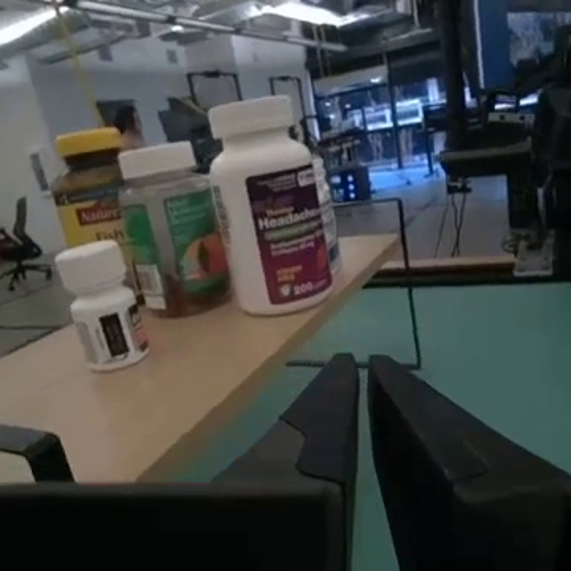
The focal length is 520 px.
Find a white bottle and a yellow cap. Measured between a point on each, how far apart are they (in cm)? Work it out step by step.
White bottle: at (264, 168), depth ≈ 29.4 cm
Yellow cap: at (97, 140), depth ≈ 37.6 cm
Offset in the image plane ≈ 13.7 cm
Depth offset = 37.6 - 29.4 = 8.2 cm
Straight-line distance = sqrt(offset in the image plane^2 + depth offset^2) = sqrt(13.7^2 + 8.2^2) = 16.0 cm
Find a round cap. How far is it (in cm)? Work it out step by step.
Pixel: (264, 113)
Opposite edges: (211, 122), (292, 109)
Size in the image = sqrt((292 - 211)^2 + (122 - 109)^2) = 82 px
Real size ≈ 4.8 cm
Depth = focal length * real size / size in the image = 520 * 4.8 / 82 = 30.4 cm
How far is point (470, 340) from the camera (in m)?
0.57
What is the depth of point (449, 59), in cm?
116.5
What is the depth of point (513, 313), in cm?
62.3
